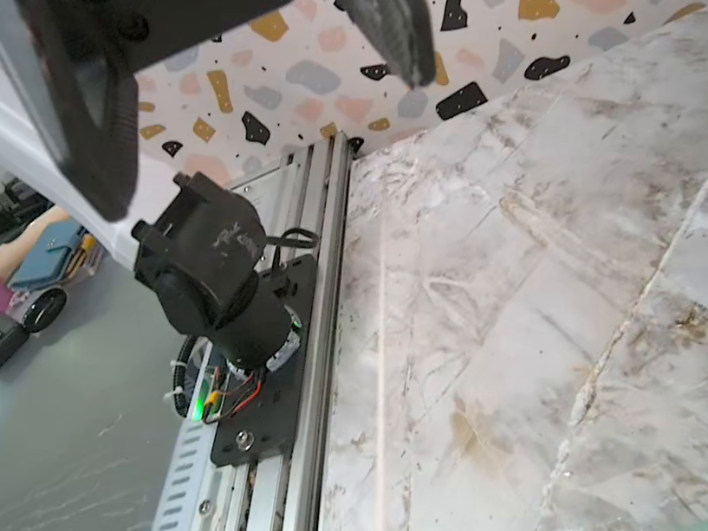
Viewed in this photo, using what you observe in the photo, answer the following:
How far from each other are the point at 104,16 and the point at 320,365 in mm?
341

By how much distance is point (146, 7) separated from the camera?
151 mm

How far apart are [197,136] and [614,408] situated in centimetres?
58.8

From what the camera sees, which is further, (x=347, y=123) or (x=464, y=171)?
(x=347, y=123)

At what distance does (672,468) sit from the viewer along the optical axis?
288 mm

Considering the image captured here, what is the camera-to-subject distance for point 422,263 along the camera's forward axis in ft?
1.600

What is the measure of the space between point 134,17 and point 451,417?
0.292 metres

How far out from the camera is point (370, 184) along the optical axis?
614 mm

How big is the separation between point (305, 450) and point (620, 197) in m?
0.290

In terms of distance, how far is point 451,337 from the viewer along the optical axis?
16.49 inches

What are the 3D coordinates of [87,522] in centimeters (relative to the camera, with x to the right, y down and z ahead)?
(-21.3, 19.5, 46.8)

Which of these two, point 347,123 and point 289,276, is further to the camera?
point 347,123

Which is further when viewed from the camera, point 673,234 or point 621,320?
point 673,234

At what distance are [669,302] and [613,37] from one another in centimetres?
38.5

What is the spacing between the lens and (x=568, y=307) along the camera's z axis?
387 millimetres

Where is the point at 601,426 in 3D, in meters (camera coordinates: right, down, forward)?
(0.141, 0.086, 0.320)

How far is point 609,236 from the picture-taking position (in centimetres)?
41.1

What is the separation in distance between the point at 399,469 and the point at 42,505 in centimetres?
33.9

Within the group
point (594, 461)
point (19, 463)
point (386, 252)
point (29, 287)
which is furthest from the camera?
point (29, 287)

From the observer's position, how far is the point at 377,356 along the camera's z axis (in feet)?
1.450

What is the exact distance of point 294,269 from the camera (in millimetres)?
552

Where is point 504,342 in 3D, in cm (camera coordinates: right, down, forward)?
(10.4, 5.0, 39.2)

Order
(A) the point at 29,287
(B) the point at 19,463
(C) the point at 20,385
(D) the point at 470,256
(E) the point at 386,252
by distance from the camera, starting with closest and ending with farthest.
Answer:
(D) the point at 470,256 → (E) the point at 386,252 → (B) the point at 19,463 → (C) the point at 20,385 → (A) the point at 29,287
